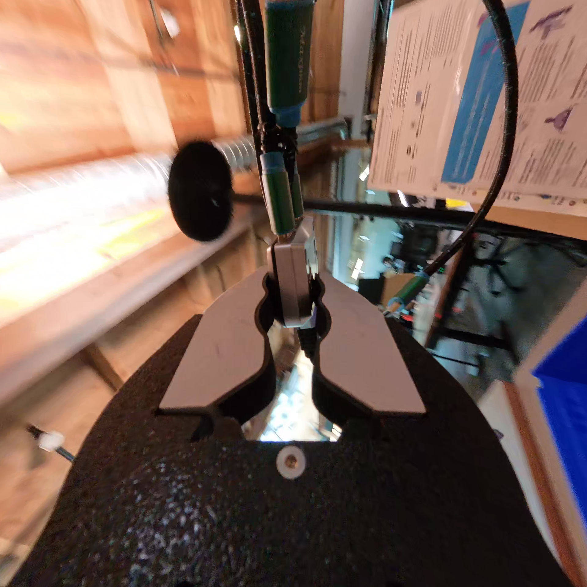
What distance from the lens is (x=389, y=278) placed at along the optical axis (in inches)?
75.93

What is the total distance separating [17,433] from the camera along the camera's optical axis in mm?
1826

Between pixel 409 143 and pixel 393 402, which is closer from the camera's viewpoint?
pixel 393 402

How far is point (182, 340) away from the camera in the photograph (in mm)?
82

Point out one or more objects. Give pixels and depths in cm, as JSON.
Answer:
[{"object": "larger green plug", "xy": [287, 60], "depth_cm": 8.1}, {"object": "grey metal HDMI switch", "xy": [290, 286], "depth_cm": 11.2}]

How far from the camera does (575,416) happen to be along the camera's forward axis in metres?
0.41

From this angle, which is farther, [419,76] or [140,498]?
[419,76]

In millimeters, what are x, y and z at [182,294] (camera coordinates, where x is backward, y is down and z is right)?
(-3145, 10, -1415)

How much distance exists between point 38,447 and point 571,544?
3.05 metres

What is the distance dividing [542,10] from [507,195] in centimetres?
21.3

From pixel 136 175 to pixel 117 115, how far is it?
41.58 inches

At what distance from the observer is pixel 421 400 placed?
2.54 inches

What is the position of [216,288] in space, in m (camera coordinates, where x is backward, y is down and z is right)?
(-3.786, -0.073, -1.177)

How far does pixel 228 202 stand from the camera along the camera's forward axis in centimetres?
111.2

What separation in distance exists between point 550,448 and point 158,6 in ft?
12.42

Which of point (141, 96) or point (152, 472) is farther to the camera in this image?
point (141, 96)

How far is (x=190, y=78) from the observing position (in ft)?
8.70

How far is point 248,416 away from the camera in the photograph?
7.3 centimetres
